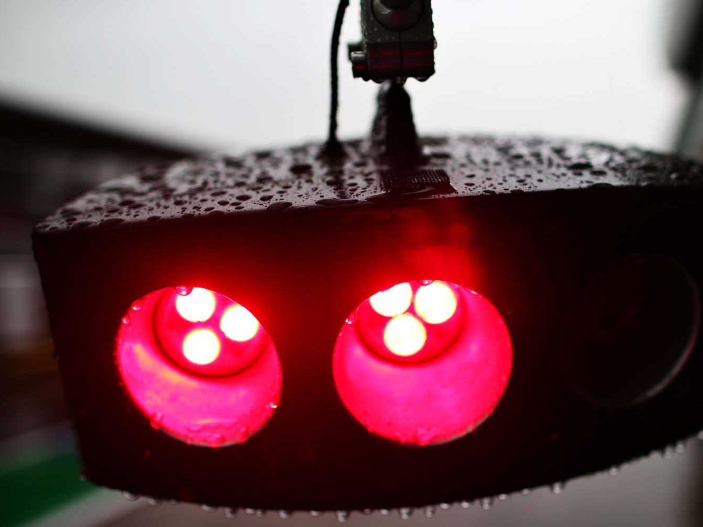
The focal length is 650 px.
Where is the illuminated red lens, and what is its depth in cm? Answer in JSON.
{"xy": [423, 361], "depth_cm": 24.9}
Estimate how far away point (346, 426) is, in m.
0.22
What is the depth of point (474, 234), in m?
0.21
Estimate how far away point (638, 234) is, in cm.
22.7
